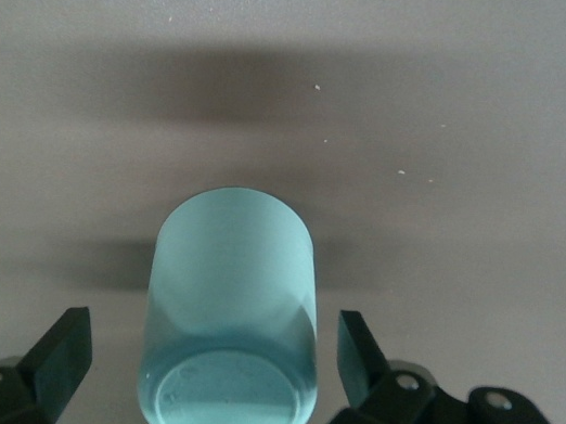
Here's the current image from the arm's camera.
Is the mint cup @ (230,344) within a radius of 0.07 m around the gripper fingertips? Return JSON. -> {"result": true}
